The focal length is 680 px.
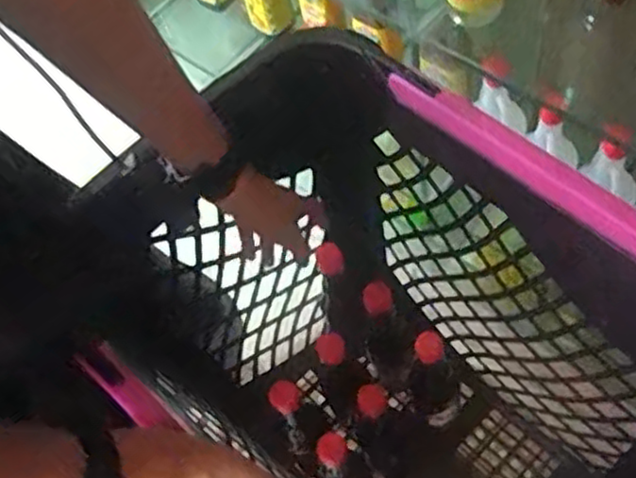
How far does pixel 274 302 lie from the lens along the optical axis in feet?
2.856

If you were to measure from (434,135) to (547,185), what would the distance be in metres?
0.132

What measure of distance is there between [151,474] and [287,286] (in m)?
0.452

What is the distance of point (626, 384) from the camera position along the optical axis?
62.1 centimetres

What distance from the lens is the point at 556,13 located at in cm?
88.3

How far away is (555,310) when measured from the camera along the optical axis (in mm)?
645

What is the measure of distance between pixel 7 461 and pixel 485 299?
0.514 metres

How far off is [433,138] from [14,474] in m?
0.445

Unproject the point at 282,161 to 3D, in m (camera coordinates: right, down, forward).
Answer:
(-0.035, -0.082, 0.814)

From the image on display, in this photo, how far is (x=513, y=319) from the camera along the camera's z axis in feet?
2.356

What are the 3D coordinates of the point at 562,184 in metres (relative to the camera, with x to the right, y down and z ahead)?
(0.196, -0.042, 0.539)

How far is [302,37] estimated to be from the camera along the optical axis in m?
0.720

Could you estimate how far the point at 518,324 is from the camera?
717 mm

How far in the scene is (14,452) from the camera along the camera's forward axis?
1.214 ft

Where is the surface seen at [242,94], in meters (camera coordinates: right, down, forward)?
(-0.077, -0.149, 0.799)

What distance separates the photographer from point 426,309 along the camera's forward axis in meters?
0.872

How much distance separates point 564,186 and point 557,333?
193mm

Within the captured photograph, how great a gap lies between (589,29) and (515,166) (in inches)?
15.56
